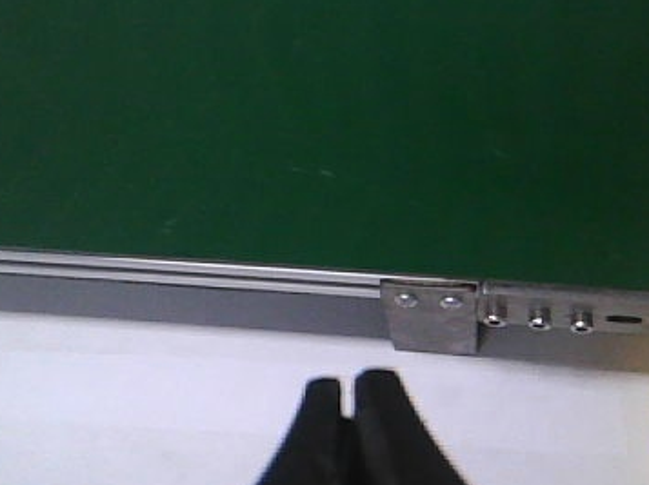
Q1. Estimate the camera's range to the point at <542, 371>. [metres]
A1. 0.360

Q2. If you measured from the camera, would the point at <382, 444> or the point at <275, 128> be closer?
A2. point at <382, 444>

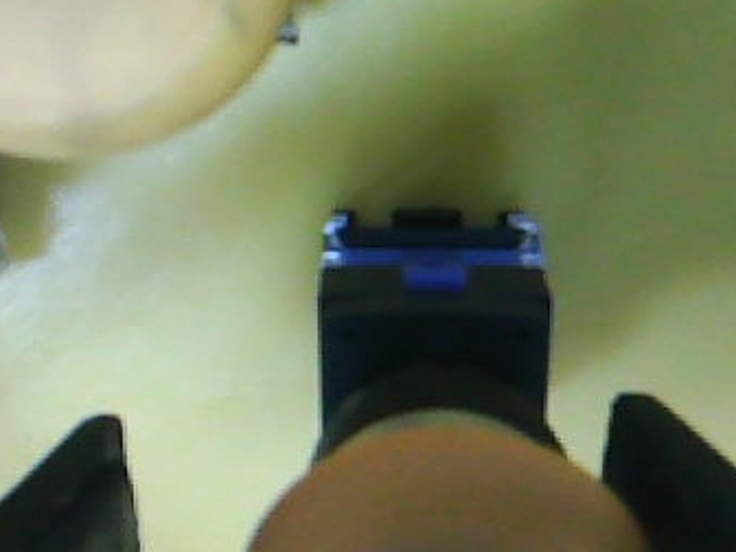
Q3. Estimate the camera's range to the point at <99, 327>. [metres]
A3. 0.173

Q4. If you measured from the camera, would the point at <259, 167> or the point at <51, 119> be closer?
A4. point at <51, 119>

